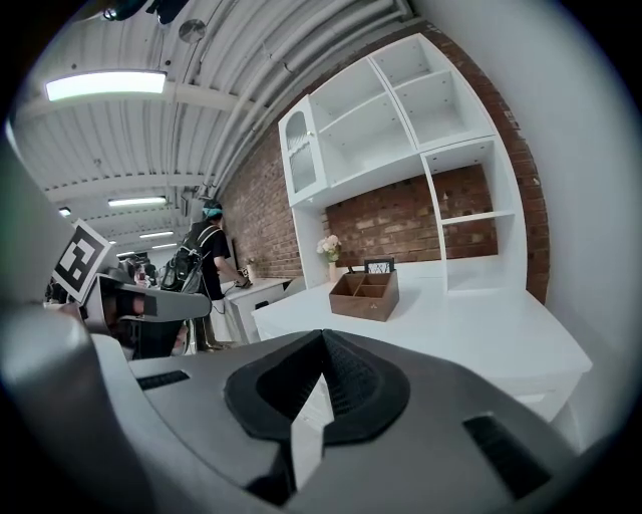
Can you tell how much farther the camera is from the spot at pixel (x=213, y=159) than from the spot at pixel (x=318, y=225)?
0.67 m.
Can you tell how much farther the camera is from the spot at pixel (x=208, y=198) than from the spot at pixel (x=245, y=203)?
0.70 m.
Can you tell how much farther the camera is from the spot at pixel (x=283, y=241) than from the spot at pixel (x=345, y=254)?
0.47 m.
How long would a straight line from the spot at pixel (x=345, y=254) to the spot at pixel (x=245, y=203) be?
1.77 m.
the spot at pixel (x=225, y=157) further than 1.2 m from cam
Yes.
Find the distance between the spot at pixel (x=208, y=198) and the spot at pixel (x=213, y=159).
1.36 m.
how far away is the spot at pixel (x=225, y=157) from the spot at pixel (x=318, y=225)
2.01 m.
